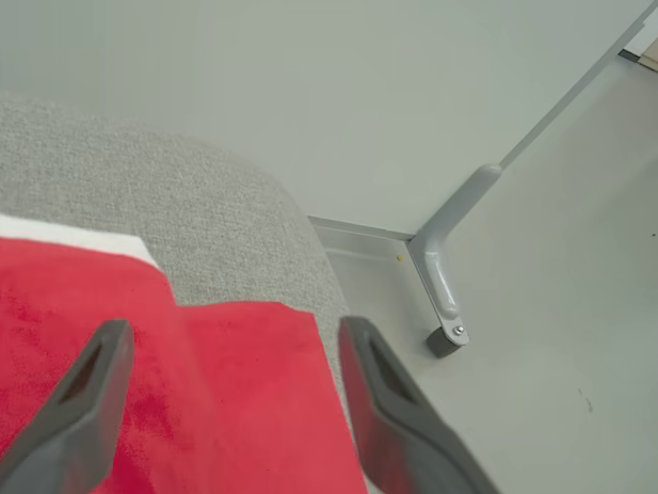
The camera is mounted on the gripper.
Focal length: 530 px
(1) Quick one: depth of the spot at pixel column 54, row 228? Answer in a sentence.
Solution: Seen from the camera, the spot at pixel column 54, row 228 lies at a depth of 0.196 m.
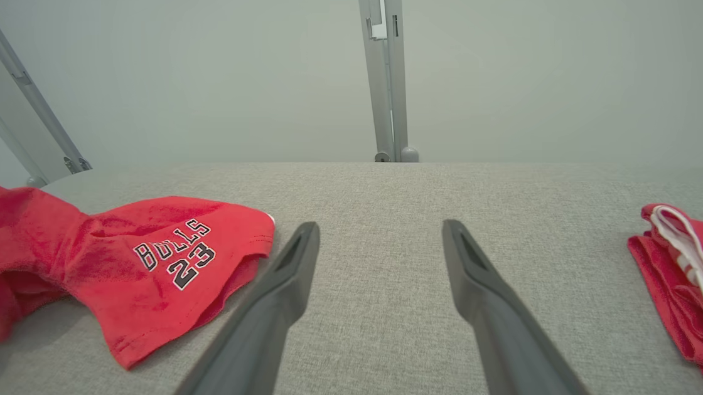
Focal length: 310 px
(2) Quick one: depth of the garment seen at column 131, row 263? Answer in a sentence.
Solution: Seen from the camera, the garment seen at column 131, row 263 lies at a depth of 0.219 m.
